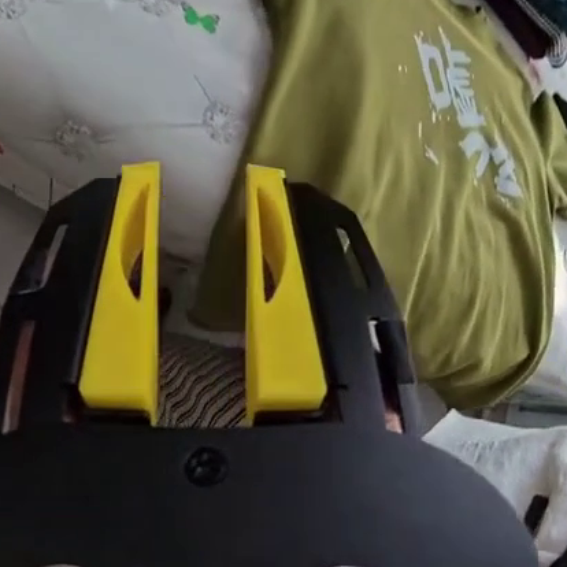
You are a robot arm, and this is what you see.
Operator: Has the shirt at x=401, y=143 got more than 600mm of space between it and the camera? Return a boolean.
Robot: false
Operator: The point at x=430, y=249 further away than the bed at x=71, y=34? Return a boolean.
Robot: true
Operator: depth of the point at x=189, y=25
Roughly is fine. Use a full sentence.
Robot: The point at x=189, y=25 has a depth from the camera of 26cm.
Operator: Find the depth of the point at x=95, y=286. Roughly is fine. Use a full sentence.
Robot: The point at x=95, y=286 lies at roughly 8cm from the camera.
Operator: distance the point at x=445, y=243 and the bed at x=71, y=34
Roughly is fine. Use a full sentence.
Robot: Measured in 3D, the distance from the point at x=445, y=243 to the bed at x=71, y=34 is 41cm.
